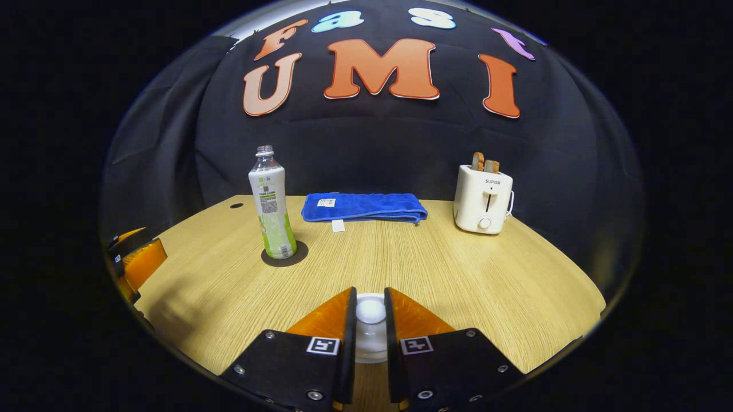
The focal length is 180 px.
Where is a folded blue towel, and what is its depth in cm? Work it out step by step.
Pixel: (363, 207)
Edge pixels: (301, 212), (426, 212)
Apparent size = 426 - 301 = 125 px
Real size ~ 34.6 cm
Distance = focal length * real size / apparent size = 180 * 34.6 / 125 = 49.8 cm
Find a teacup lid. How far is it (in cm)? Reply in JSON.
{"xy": [370, 309], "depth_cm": 11.8}
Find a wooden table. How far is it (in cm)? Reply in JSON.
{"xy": [457, 269], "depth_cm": 26.8}
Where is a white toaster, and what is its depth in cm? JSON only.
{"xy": [481, 199], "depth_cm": 36.1}
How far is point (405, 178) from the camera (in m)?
0.606
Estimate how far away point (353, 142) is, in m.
0.558
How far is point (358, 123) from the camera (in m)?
0.523
